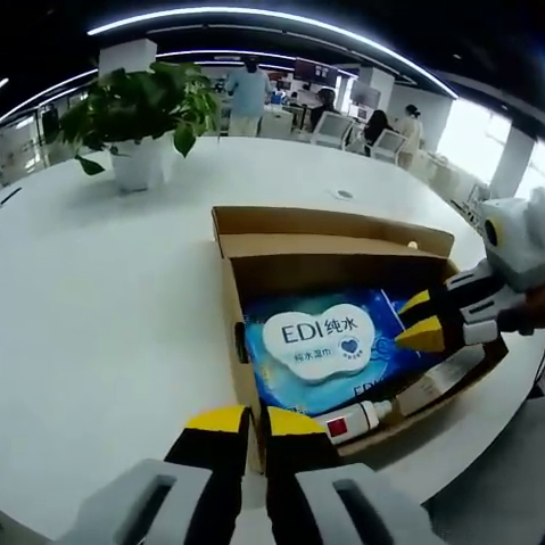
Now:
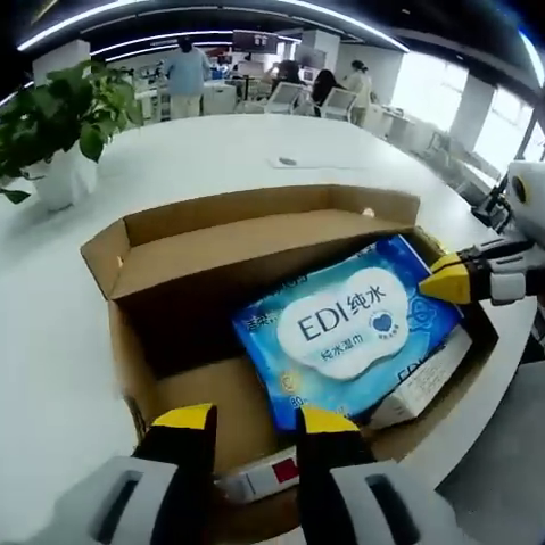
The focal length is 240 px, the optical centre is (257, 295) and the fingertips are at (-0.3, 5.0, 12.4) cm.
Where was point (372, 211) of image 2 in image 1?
[416, 243]
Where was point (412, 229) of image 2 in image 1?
[445, 260]
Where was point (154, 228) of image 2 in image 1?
[238, 223]
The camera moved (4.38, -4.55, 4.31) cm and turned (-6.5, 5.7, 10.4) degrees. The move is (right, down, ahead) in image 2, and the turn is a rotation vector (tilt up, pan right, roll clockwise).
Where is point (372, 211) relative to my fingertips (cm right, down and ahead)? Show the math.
Same point in image 1: (416, 243)
Lens distortion: too large to triangulate
Estimated depth ≈ 27.0 cm
Right of the camera ≈ 14.9 cm
Down from the camera ≈ -10.9 cm
Offset = (right, down, depth) - fingertips = (14.9, -10.9, 27.0) - (-0.3, 5.0, 12.4) = (15.2, -15.9, 14.6) cm
Between the fingers? no
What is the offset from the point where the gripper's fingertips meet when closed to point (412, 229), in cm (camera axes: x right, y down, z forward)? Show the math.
Same point in image 1: (445, 260)
Lens distortion: too large to triangulate
Estimated depth ≈ 21.3 cm
Right of the camera ≈ 16.8 cm
Down from the camera ≈ -7.2 cm
Offset = (right, down, depth) - fingertips = (16.8, -7.2, 21.3) - (-0.3, 5.0, 12.4) = (17.1, -12.2, 8.9) cm
Between the fingers? no
